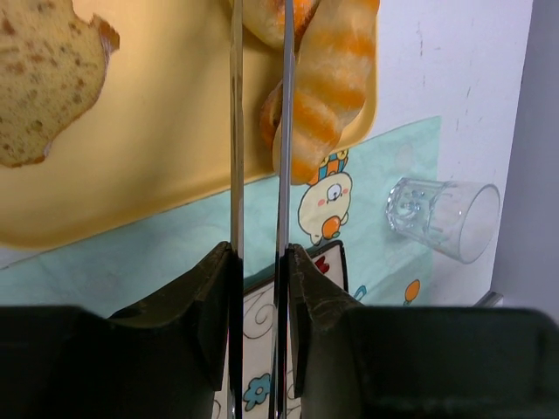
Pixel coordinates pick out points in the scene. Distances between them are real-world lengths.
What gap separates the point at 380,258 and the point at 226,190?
0.770ft

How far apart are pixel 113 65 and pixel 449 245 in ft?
1.045

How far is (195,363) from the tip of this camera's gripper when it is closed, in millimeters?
75

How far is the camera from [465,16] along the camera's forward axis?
38.8cm

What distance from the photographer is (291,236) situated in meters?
0.308

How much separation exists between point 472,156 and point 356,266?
258mm

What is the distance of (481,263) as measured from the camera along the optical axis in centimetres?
61.7

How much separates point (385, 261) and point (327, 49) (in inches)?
11.33

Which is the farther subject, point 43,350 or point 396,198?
point 396,198

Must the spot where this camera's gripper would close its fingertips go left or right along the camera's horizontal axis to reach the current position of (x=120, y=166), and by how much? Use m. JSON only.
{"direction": "left", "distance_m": 0.086}

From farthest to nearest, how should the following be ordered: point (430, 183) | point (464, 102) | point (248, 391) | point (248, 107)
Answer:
1. point (464, 102)
2. point (430, 183)
3. point (248, 391)
4. point (248, 107)

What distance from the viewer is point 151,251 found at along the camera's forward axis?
0.232m

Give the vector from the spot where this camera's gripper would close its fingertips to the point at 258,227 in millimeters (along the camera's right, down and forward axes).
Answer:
(-6, -5, 134)

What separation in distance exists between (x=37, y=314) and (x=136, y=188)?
19.2 centimetres

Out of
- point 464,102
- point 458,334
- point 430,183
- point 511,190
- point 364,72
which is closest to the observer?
point 458,334

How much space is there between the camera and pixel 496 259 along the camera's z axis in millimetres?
700

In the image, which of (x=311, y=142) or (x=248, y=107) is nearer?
(x=311, y=142)

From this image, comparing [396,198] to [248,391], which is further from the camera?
[396,198]

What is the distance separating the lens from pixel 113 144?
7.85 inches

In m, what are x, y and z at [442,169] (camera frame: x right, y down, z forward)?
(0.220, -0.056, 0.443)

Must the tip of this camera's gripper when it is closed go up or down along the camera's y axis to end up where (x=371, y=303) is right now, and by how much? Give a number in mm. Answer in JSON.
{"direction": "down", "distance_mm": 94}

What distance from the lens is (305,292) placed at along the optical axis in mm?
90

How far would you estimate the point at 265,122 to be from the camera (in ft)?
0.757

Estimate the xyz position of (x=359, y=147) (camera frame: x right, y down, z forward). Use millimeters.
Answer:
(84, -64, 332)

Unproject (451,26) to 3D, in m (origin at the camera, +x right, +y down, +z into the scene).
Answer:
(0.197, -0.206, 0.375)

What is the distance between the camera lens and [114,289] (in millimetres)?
223
